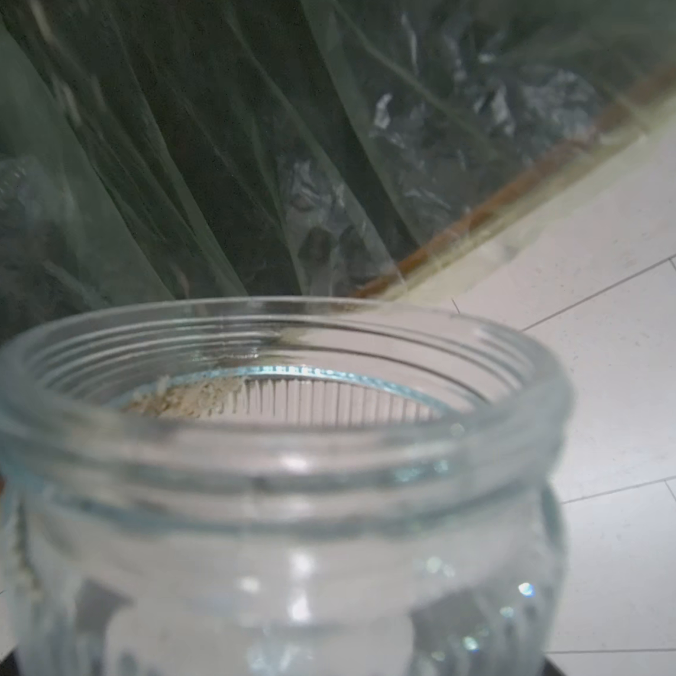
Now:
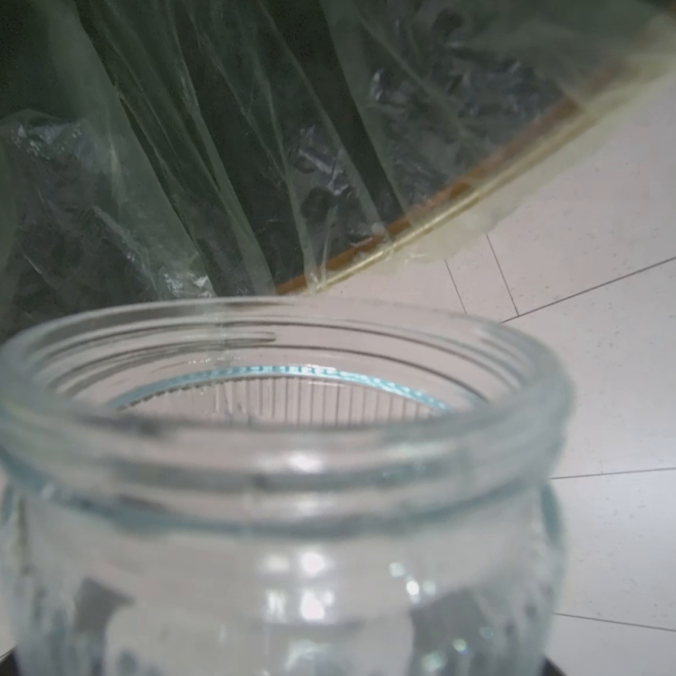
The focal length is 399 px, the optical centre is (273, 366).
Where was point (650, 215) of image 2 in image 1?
[588, 247]
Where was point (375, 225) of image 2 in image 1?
[384, 264]
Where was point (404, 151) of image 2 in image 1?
[418, 180]
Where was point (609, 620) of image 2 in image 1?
[615, 651]
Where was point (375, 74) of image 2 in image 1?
[380, 102]
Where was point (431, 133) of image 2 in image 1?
[449, 158]
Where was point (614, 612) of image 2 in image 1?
[619, 641]
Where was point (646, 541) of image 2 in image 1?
[637, 561]
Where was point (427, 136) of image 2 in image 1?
[445, 162]
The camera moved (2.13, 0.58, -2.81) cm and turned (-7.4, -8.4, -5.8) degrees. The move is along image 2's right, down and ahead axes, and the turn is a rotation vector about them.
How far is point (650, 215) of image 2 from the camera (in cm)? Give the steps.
Match in image 1: (588, 247)
Lens distortion: small, but non-square pixels can throw off triangulation
Depth by eye ~ 26.6 cm
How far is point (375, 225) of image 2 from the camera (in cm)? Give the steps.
Match in image 1: (384, 264)
Lens distortion: small, but non-square pixels can throw off triangulation
Depth by eye ~ 15.0 cm
